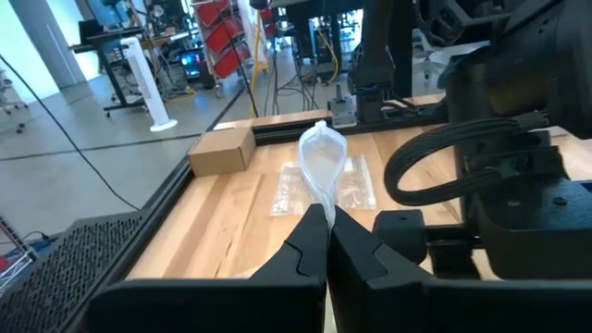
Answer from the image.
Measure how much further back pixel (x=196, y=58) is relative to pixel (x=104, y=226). 3.49 metres.
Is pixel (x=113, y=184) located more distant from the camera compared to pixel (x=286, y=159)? Yep.
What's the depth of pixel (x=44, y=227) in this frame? 1.91 metres.
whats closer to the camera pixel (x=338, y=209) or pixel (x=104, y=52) Pixel (x=338, y=209).
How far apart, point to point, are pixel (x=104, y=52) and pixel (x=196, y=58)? 1.19 metres.
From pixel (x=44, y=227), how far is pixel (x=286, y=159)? 2.11 metres.
